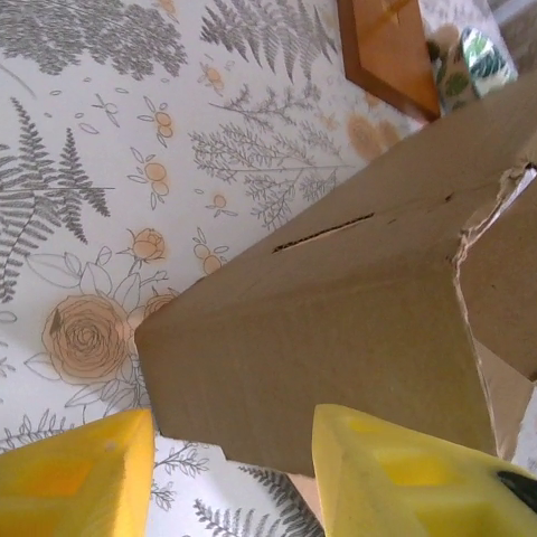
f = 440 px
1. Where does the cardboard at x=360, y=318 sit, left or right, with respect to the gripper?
Right, that's it.
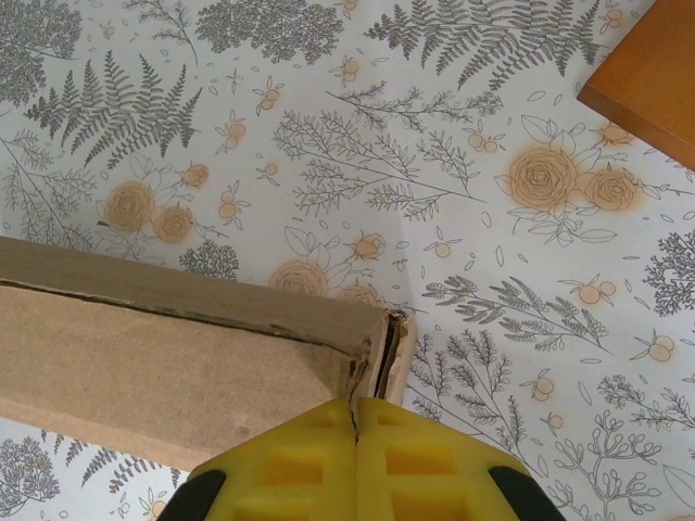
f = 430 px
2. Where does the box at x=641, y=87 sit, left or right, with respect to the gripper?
Right, that's it.
